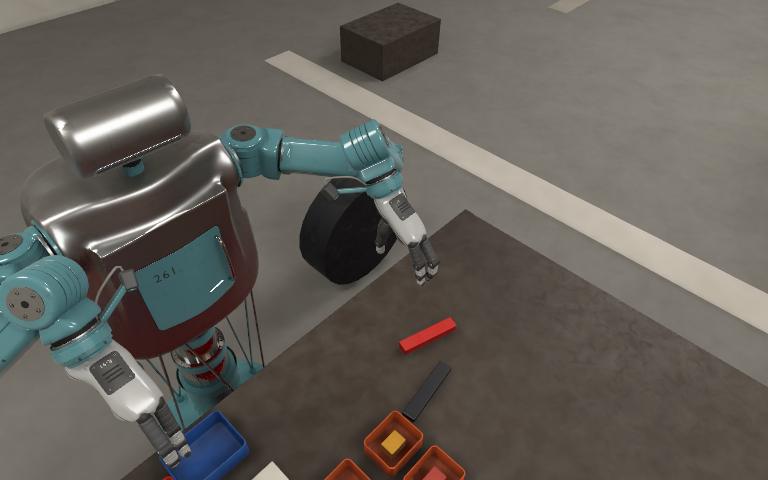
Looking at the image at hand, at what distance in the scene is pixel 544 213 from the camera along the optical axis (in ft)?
9.597

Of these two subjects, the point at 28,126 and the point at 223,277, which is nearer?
the point at 223,277

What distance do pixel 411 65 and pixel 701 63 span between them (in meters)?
2.340

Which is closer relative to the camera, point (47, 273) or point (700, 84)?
point (47, 273)

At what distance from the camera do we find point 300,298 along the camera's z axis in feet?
8.113

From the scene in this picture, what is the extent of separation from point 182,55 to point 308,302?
273.8cm

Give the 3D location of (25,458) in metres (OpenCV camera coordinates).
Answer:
(-1.311, 0.799, 1.927)

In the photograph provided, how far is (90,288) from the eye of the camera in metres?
1.007

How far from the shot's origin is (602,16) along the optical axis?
15.923ft

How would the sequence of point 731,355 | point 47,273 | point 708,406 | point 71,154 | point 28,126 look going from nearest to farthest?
point 47,273 → point 71,154 → point 708,406 → point 731,355 → point 28,126

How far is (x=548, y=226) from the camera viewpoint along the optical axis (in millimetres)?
2852

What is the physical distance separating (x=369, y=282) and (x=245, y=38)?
9.361ft

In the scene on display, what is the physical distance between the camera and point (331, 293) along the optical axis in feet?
8.193

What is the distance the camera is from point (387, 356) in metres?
1.173

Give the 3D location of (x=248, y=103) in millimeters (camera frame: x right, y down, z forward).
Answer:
(-945, -952, 3677)

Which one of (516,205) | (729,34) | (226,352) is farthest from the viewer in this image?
(729,34)

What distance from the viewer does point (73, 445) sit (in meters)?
1.964

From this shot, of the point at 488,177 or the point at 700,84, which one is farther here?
the point at 700,84

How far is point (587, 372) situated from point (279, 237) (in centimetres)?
190.7

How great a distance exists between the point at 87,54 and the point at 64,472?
3424 mm

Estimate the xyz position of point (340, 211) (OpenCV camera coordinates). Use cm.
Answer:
(-17.9, -11.7, 216.8)

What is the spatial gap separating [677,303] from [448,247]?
64.92 inches

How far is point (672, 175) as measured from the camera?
125.55 inches
